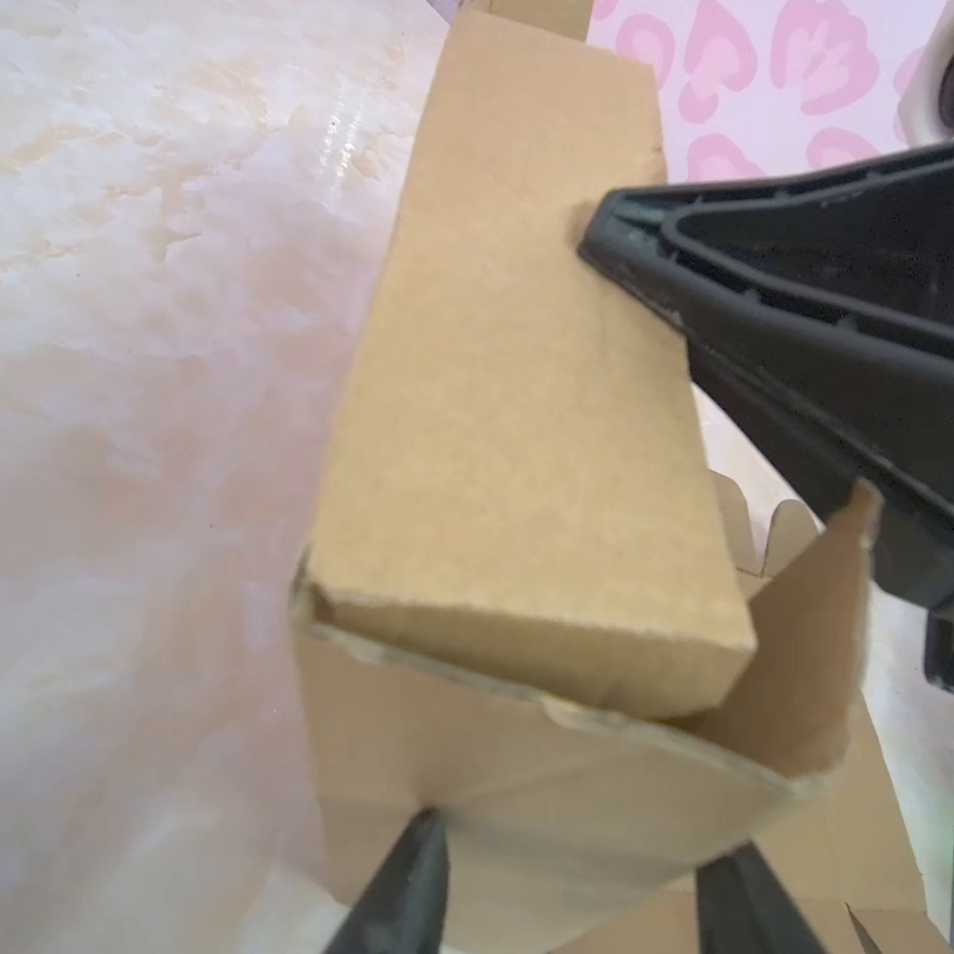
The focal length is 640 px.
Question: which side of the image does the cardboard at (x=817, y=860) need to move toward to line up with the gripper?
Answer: left

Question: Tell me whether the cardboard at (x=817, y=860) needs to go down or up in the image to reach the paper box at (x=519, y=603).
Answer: up

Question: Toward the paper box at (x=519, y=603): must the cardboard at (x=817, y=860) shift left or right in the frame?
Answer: left

